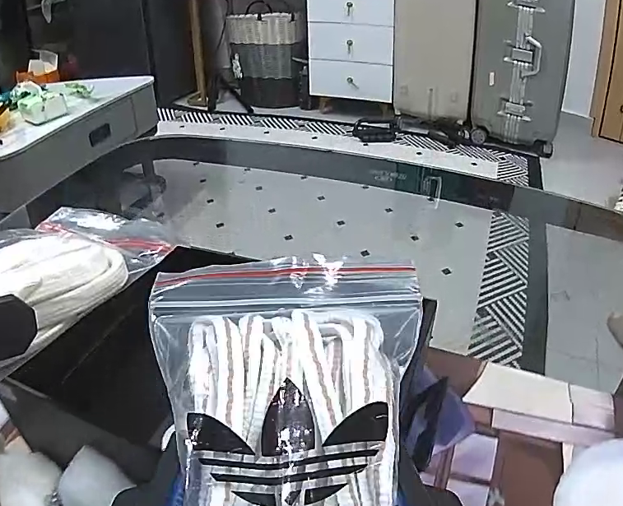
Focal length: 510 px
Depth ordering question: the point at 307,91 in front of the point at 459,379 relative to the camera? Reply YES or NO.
NO

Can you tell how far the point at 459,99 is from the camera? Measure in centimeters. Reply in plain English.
It's about 183.1cm away.

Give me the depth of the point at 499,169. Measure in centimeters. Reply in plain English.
167.2cm from the camera.

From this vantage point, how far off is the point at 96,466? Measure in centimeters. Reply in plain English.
It's roughly 17.2cm from the lens.

